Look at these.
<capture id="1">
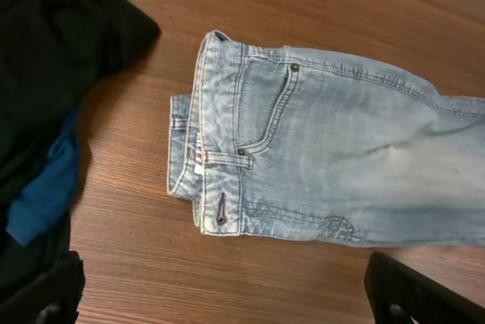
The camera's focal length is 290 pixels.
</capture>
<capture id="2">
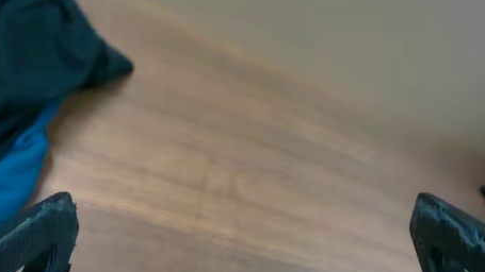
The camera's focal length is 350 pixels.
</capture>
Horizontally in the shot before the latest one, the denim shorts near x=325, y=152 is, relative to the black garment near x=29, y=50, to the right.
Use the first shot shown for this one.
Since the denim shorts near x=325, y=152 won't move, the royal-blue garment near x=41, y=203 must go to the right in the image to meet it.
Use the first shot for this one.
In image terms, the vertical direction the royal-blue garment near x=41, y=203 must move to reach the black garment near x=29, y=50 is up.
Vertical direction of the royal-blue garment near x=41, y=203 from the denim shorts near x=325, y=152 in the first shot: down
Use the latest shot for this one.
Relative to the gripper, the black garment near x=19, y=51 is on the left.
